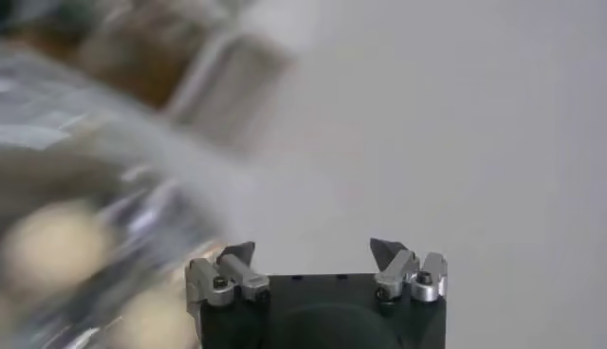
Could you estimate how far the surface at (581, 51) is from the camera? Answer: Roughly 352 millimeters
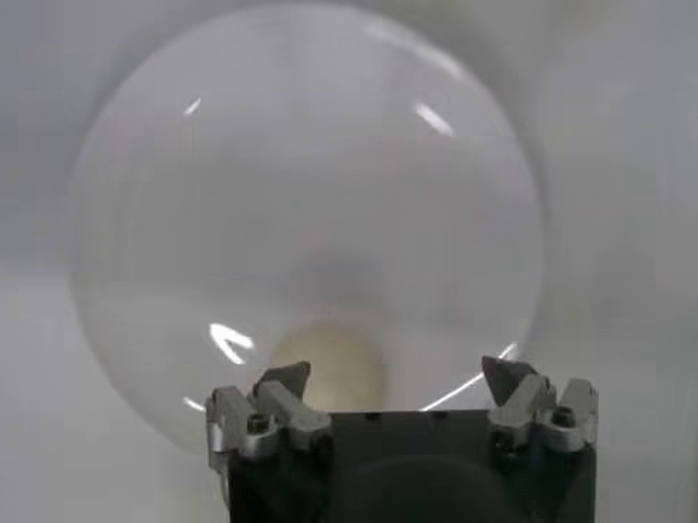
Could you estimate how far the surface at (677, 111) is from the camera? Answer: Roughly 354 millimeters
